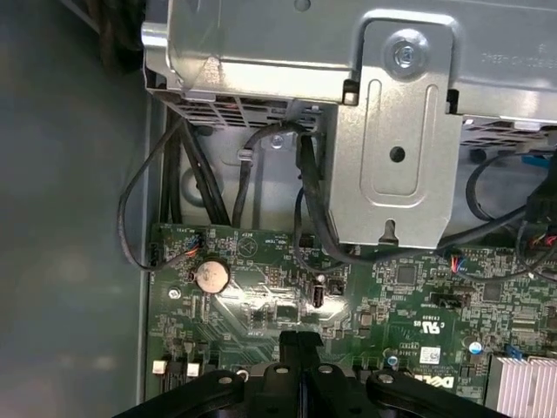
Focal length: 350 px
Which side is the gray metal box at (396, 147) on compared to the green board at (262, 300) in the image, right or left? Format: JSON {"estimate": "right"}
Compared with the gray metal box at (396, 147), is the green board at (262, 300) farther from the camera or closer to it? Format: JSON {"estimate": "farther"}
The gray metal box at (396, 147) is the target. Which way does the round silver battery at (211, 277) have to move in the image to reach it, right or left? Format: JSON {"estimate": "right"}
